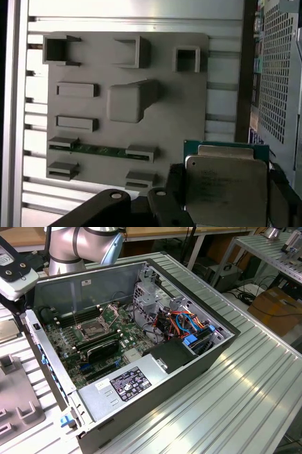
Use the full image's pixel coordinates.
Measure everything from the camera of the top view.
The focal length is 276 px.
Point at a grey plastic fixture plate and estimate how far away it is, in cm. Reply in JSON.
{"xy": [123, 104], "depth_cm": 21.8}
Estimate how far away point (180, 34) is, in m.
0.343
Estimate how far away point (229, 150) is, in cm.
16.5
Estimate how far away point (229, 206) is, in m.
0.149
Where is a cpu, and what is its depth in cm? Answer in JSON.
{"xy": [224, 190], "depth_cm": 15.2}
